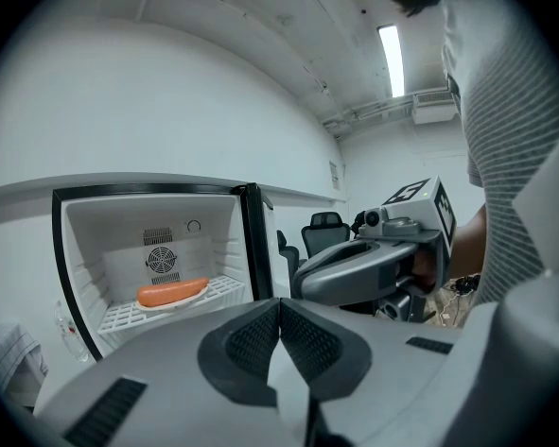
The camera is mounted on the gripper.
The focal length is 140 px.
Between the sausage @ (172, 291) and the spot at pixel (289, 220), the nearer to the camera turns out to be the sausage @ (172, 291).
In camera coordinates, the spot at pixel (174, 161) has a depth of 669 mm.
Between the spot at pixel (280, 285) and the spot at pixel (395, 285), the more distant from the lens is the spot at pixel (280, 285).
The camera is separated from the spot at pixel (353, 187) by 2872 mm.
